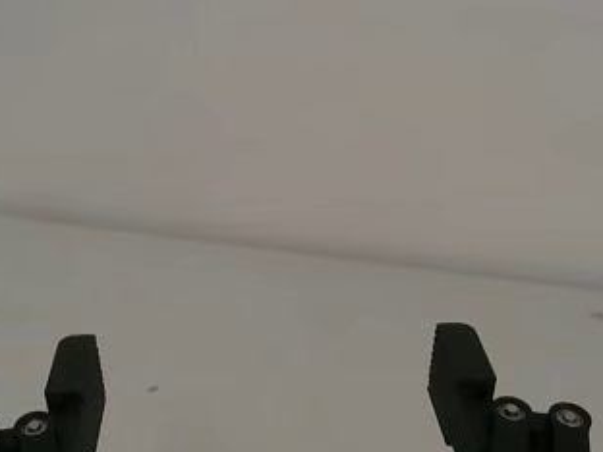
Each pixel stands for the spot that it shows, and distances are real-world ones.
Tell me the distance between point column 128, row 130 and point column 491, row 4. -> 223 mm.
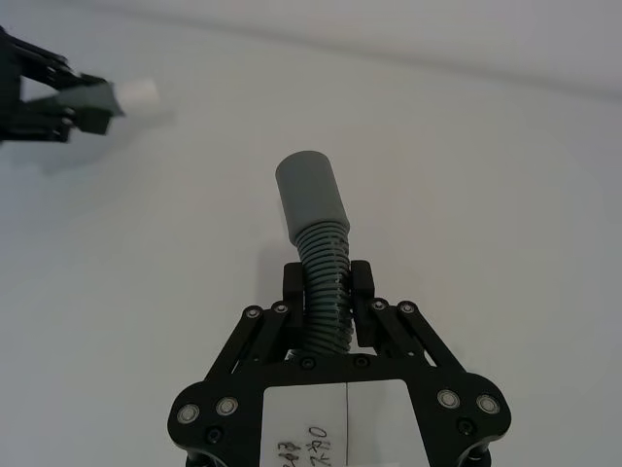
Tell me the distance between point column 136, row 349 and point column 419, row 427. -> 149 mm.
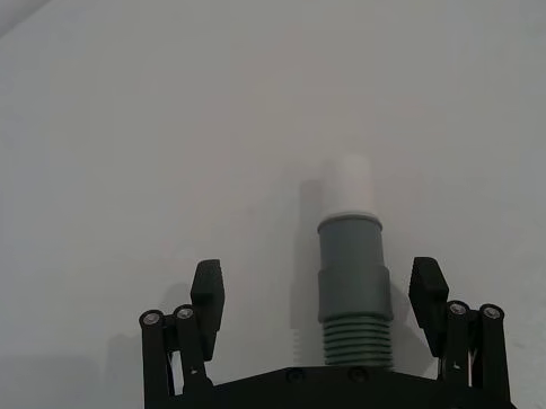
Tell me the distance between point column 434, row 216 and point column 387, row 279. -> 46 mm.
